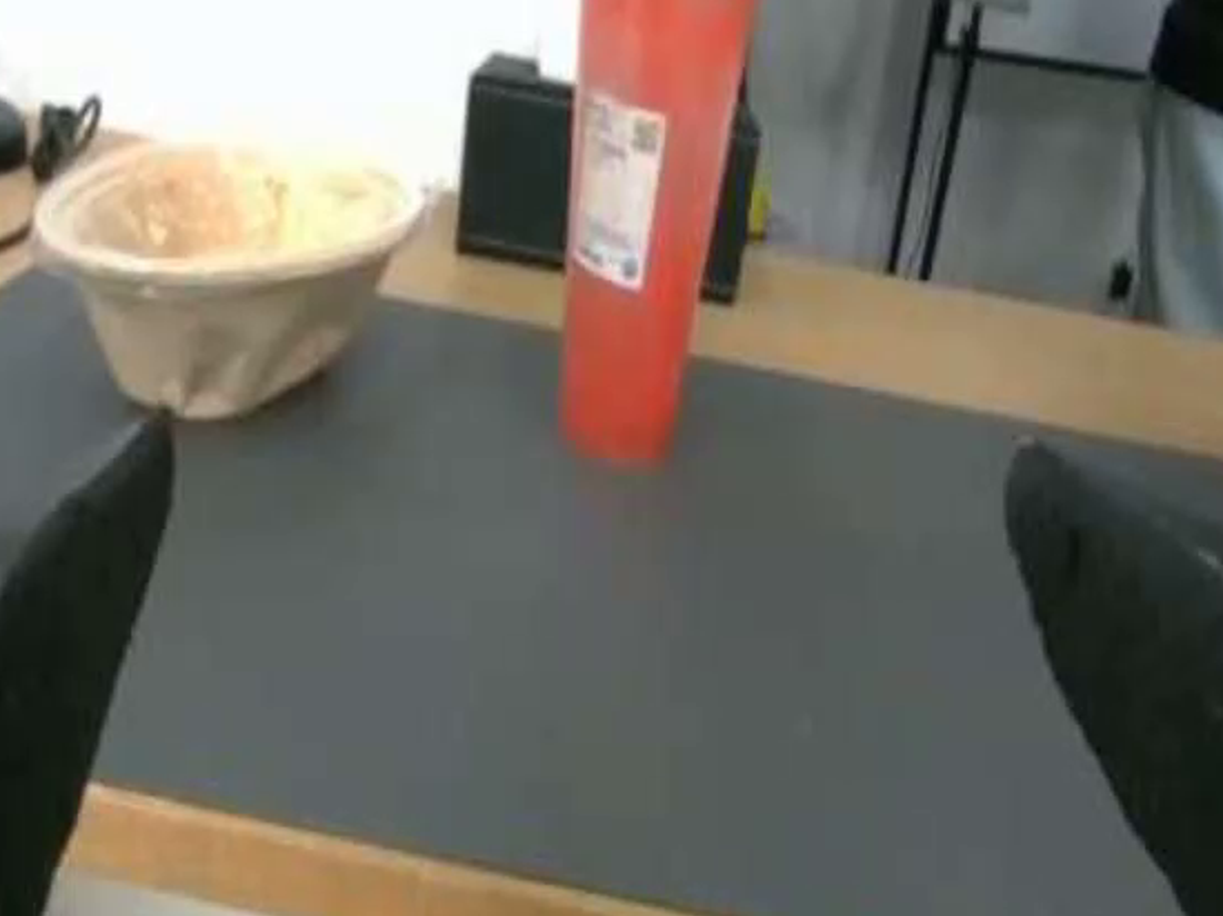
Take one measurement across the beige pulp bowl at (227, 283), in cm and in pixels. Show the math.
Actual span: about 14.8 cm
Edges: (45, 266), (373, 297)
Span in the image = sqrt((373 - 45)^2 + (297 - 266)^2) = 329 px
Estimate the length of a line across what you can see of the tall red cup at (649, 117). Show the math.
Actual span: about 6.6 cm
Edges: (575, 115), (732, 120)
Span in the image = sqrt((732 - 575)^2 + (120 - 115)^2) = 157 px
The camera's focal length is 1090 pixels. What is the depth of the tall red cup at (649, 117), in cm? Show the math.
Depth = focal length * actual span / span in the image = 1090 * 6.6 / 157 = 45.8 cm
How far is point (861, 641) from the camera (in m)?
0.406
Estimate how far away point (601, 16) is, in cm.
44.6
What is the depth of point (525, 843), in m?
0.300
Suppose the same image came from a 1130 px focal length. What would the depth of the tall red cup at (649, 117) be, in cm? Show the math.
Depth = focal length * actual span / span in the image = 1130 * 6.6 / 157 = 47.5 cm
